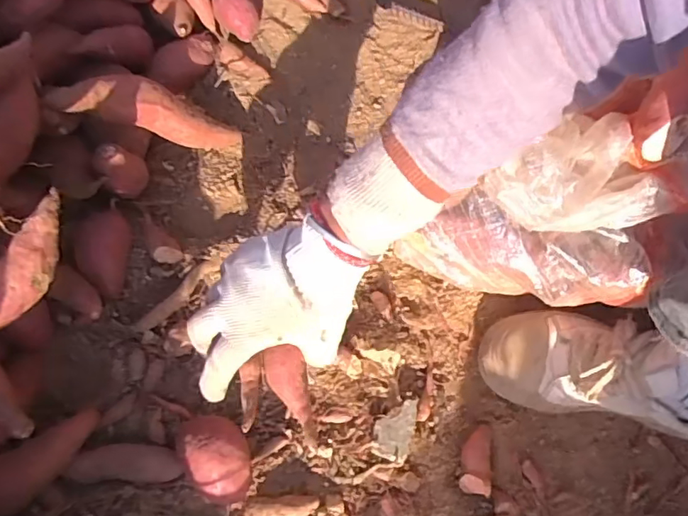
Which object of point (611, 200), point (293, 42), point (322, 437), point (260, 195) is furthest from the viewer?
point (293, 42)

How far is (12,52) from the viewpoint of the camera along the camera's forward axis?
0.414 m

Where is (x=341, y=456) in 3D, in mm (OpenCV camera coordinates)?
(-2, 180, 492)

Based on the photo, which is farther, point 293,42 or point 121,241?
point 293,42

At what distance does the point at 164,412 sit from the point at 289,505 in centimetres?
13.7

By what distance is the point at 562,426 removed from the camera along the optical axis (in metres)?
0.521

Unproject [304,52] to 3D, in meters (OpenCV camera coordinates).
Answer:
(-0.046, -0.239, 0.630)

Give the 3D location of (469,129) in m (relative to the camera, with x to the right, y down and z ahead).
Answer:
(0.069, -0.071, 0.298)

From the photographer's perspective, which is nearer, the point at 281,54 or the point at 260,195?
the point at 260,195

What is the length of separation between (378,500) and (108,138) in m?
0.427

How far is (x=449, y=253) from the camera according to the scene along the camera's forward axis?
522mm

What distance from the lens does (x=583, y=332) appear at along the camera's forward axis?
1.662ft

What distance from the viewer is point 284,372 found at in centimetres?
40.3

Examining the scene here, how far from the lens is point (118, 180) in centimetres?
51.5

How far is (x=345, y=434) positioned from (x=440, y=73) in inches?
13.16

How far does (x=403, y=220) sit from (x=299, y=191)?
0.855 feet

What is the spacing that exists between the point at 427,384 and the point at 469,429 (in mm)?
57

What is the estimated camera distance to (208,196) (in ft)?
1.870

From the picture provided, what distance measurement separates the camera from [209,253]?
0.541 m

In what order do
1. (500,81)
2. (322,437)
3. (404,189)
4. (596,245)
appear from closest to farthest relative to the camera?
(500,81) < (404,189) < (596,245) < (322,437)

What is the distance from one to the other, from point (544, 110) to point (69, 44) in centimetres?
43.6

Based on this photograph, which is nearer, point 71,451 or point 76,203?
point 71,451

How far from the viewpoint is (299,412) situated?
39.8 centimetres
